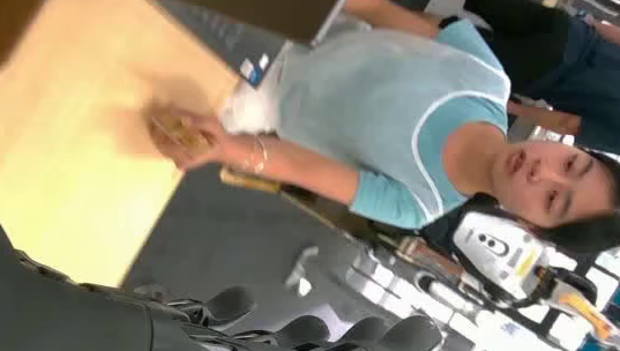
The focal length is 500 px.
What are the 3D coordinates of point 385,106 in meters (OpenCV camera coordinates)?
(0.135, -0.123, 0.904)

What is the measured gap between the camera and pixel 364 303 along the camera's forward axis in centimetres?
352.7

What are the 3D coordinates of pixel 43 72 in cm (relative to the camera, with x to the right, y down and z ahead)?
(-23.2, -9.0, 43.3)

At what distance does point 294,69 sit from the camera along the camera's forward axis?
97.7cm

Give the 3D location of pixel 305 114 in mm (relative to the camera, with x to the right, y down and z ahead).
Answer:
(-9, -117, 979)

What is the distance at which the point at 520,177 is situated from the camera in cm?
76.9

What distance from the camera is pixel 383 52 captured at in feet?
2.999

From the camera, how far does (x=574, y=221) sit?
0.752 metres

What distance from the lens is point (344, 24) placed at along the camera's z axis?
3.247 feet

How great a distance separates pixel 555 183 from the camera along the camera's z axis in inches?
29.45

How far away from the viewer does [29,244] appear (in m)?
0.530

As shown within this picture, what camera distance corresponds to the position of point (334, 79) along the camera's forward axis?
37.15 inches

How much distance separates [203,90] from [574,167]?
0.548 metres
